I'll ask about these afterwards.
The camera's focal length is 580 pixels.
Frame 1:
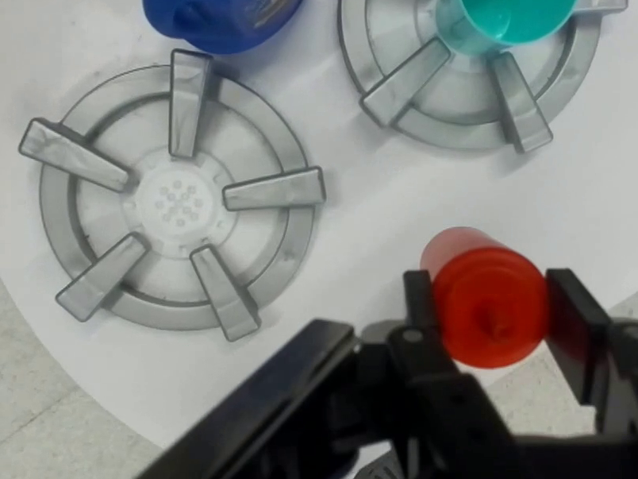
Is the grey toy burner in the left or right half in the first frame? left
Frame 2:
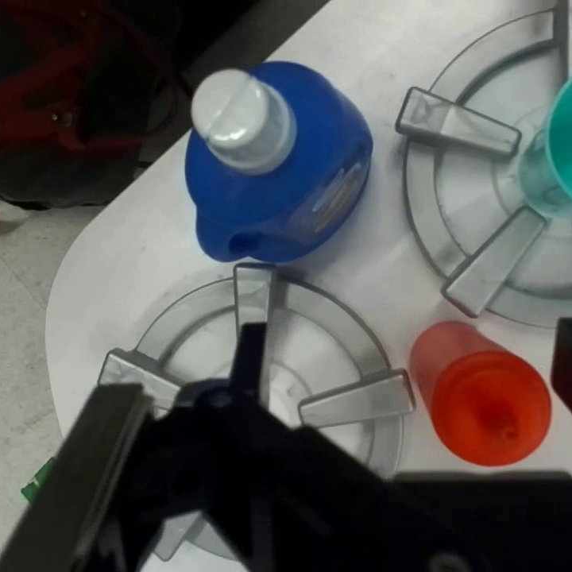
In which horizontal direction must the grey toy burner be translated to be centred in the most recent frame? left
